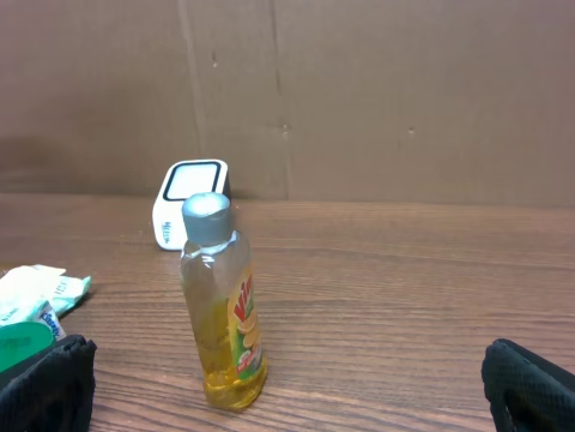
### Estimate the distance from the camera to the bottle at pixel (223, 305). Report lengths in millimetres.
257mm

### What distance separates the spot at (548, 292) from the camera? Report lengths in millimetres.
387mm

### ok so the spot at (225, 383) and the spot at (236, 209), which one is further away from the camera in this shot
The spot at (236, 209)

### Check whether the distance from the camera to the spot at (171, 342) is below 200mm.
No

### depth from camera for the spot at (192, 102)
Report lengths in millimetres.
628mm

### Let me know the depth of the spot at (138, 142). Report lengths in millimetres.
685mm

